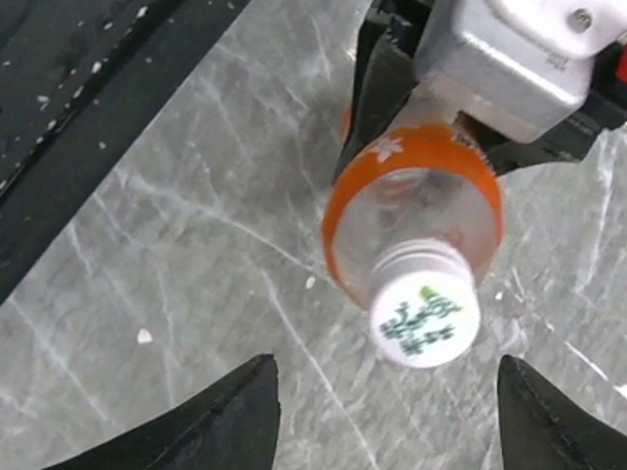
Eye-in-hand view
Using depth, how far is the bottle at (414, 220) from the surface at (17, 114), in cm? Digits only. 26.4
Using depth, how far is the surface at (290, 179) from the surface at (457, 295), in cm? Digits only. 26.1
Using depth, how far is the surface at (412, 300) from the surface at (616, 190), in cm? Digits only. 37.4
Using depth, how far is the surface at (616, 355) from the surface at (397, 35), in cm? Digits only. 40.0
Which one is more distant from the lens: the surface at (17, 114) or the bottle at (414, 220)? surface at (17, 114)
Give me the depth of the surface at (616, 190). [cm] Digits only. 47.3
